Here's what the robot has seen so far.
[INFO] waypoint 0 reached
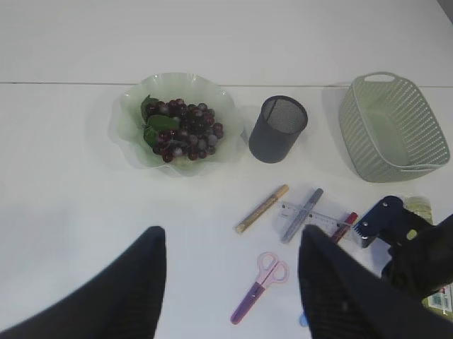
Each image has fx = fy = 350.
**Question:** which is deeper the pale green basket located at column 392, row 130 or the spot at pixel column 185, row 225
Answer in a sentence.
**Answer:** The pale green basket located at column 392, row 130 is further.

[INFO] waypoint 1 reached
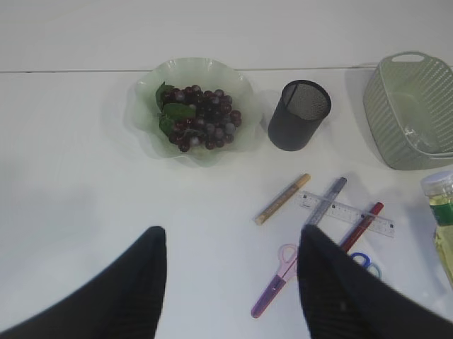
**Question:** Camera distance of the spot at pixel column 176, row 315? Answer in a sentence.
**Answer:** The camera is 488 mm from the spot at pixel column 176, row 315.

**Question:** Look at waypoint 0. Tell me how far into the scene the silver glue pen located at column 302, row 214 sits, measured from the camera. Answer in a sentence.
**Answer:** It's roughly 610 mm from the lens.

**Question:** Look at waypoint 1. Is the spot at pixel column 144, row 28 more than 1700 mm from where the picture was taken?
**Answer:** no

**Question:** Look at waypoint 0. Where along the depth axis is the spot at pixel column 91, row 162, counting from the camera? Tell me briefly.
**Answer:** Depth: 594 mm.

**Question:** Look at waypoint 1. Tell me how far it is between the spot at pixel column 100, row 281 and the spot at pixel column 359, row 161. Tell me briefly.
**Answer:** About 624 mm.

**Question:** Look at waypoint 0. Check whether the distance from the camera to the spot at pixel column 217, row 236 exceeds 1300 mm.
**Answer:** no

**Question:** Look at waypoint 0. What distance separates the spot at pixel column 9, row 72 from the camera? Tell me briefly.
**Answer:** Roughly 655 mm.

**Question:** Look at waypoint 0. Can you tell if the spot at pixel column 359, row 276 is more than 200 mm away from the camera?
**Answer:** no

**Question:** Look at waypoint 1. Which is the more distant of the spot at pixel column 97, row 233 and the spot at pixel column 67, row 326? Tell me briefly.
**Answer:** Farther: the spot at pixel column 97, row 233

